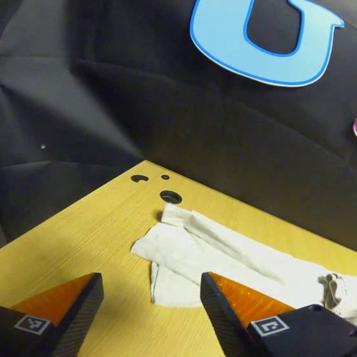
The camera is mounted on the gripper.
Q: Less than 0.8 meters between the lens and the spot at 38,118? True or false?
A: true
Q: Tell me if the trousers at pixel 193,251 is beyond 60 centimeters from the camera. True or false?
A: false
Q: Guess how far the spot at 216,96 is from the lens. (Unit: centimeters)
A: 41.0
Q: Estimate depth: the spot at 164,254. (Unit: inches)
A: 12.5
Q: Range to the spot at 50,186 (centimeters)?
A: 57.1
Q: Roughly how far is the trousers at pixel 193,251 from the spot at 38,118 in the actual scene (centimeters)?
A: 53.9
